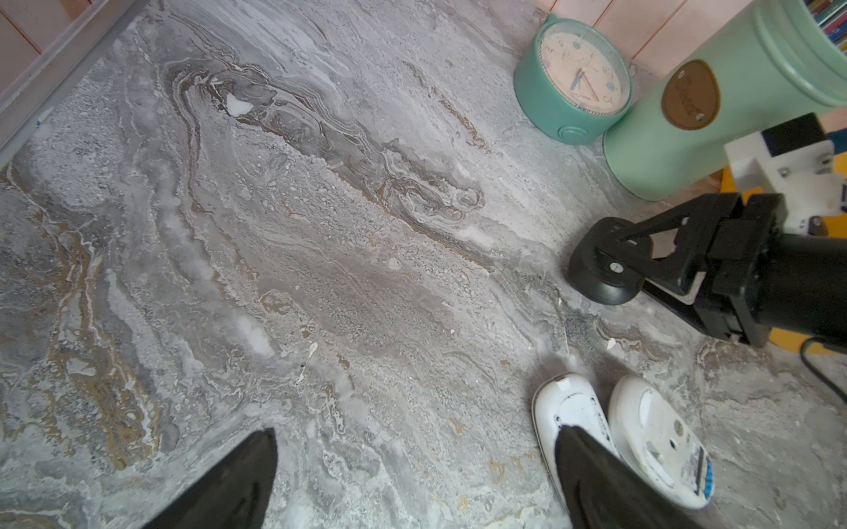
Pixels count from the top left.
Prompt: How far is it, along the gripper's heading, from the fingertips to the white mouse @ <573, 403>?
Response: 9.3 cm.

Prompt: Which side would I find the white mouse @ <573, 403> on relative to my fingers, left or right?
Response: Right.

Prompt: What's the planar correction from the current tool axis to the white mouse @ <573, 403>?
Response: Right by 11.8 cm and down by 9.4 cm.

